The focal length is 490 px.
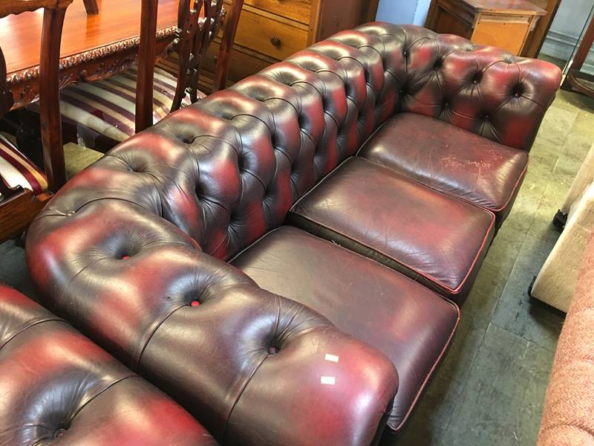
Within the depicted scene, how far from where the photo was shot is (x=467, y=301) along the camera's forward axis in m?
1.79

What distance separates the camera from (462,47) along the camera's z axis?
1.94 metres

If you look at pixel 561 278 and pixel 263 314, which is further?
pixel 561 278

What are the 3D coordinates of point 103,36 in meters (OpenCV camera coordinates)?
(-0.61, -0.59, 1.55)

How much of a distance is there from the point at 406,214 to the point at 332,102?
412 millimetres

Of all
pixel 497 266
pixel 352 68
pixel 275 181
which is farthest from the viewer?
pixel 497 266

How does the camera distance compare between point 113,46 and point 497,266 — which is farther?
point 497,266

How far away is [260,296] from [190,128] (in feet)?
1.77

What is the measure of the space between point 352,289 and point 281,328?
1.47ft

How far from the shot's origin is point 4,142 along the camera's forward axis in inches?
54.6

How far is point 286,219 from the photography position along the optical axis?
145 cm

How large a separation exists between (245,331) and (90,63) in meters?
1.12

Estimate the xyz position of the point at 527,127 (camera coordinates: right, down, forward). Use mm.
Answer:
(859, -356, 1831)

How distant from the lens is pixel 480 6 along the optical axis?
2.56 m

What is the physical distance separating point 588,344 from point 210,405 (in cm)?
71

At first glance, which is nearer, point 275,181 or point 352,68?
point 275,181

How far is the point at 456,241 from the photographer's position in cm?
138

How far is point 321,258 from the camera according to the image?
1.25 meters

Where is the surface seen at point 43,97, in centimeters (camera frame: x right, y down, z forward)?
(-63, -31, 122)

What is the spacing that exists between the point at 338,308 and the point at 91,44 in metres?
1.09

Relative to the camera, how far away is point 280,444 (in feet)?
2.05

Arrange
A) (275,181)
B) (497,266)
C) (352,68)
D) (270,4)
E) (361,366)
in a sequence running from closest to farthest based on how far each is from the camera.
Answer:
(361,366)
(275,181)
(352,68)
(497,266)
(270,4)

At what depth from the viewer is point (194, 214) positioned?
1034mm
